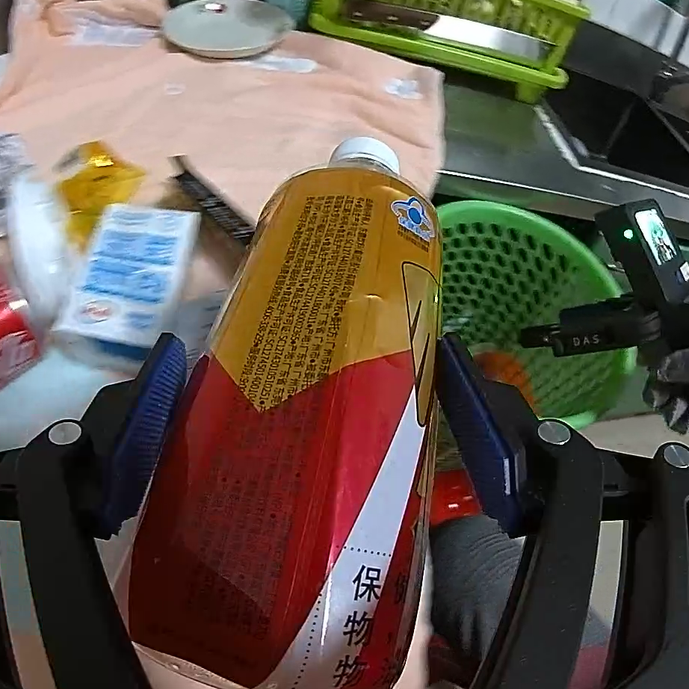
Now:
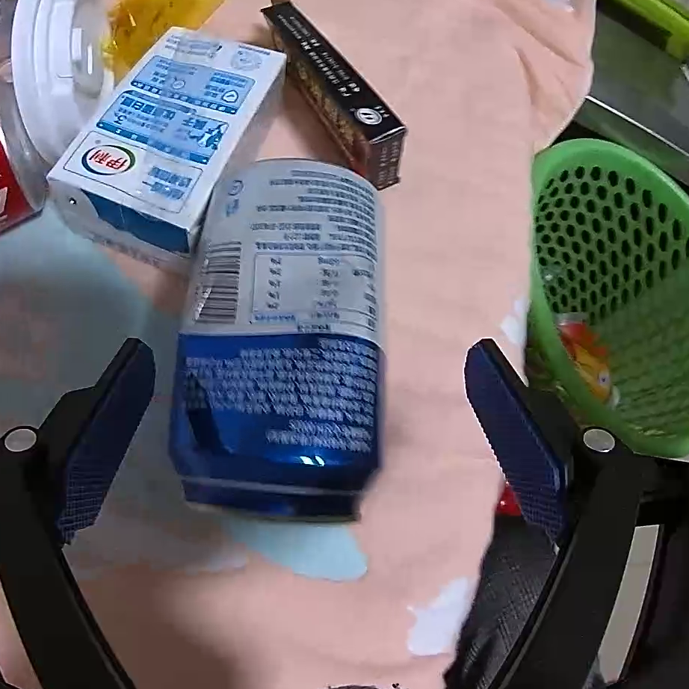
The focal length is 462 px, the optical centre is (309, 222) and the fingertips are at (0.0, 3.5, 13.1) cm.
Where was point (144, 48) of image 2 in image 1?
[94, 223]
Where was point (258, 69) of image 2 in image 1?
[180, 228]
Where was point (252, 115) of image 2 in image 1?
[184, 264]
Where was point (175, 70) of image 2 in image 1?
[123, 239]
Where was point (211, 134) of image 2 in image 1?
[160, 282]
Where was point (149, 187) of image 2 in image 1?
[128, 326]
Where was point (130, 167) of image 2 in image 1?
[112, 314]
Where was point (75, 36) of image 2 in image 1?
[54, 230]
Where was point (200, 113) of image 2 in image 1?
[148, 268]
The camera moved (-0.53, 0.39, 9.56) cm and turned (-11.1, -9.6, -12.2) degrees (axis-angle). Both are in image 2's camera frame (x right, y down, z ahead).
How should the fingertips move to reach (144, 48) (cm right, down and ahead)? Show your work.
Match in image 1: (94, 223)
Lens distortion: too large to triangulate
Depth by eye ≈ 20.9 cm
Right of the camera ≈ -8.3 cm
Down from the camera ≈ -8.7 cm
Offset = (right, down, depth) - fingertips = (-8.3, -8.7, 20.9) - (0.0, 3.5, 13.1) = (-8.3, -12.2, 7.8) cm
Between the fingers? no
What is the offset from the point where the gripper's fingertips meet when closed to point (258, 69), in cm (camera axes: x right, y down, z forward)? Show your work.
Match in image 1: (180, 228)
Lens distortion: too large to triangulate
Depth by eye ≈ 20.1 cm
Right of the camera ≈ -2.3 cm
Down from the camera ≈ -7.0 cm
Offset = (right, down, depth) - fingertips = (-2.3, -7.0, 20.1) - (0.0, 3.5, 13.1) = (-2.3, -10.5, 7.0) cm
Between the fingers? no
